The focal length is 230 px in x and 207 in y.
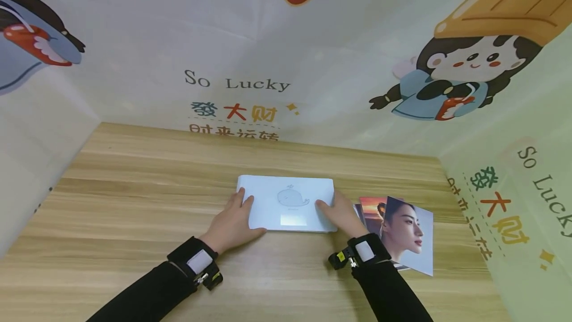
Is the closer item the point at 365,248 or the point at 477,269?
the point at 365,248

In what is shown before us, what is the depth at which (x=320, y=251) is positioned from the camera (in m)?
0.508

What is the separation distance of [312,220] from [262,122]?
304 mm

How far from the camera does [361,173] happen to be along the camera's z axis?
0.660 m

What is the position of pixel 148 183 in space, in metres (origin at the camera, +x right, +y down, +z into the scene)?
(-0.342, 0.061, 0.549)

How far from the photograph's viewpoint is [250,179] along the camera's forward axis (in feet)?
1.842

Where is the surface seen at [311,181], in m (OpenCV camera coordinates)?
(0.047, 0.059, 0.579)

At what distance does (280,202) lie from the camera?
54.0cm

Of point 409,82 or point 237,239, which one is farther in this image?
point 409,82

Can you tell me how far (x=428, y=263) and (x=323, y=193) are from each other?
0.295 meters

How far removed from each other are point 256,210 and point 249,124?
25.1 cm

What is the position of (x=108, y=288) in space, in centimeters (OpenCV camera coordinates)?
(-31.9, 24.6, 39.9)

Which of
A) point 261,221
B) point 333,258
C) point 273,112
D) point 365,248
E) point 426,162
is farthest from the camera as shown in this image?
point 426,162

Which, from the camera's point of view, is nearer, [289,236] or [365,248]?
[365,248]

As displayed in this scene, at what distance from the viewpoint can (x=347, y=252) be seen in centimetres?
42.1

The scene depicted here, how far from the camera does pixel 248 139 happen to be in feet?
2.202

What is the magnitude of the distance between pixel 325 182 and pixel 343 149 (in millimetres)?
173

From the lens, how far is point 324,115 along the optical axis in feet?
1.913

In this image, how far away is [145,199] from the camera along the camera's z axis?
525 mm

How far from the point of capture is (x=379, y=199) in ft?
2.012

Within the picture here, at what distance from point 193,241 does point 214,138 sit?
14.08 inches

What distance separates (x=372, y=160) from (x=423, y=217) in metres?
0.216

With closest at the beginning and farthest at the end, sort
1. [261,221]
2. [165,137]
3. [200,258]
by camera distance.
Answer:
[200,258]
[261,221]
[165,137]
